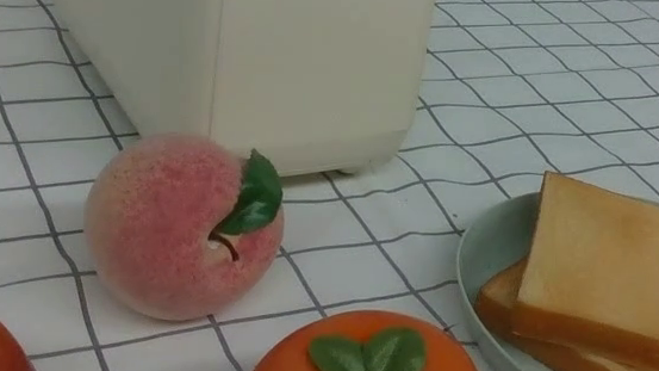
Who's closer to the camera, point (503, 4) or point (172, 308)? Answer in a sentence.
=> Point (172, 308) sits closer.
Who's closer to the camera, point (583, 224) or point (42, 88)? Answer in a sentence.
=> Point (583, 224) sits closer.
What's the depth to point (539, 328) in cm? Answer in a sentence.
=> It's about 44 cm away.
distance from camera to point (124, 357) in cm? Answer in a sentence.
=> It's roughly 44 cm from the lens.
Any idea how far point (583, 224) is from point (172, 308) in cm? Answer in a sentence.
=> It comes to 19 cm.
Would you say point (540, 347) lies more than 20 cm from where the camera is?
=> yes
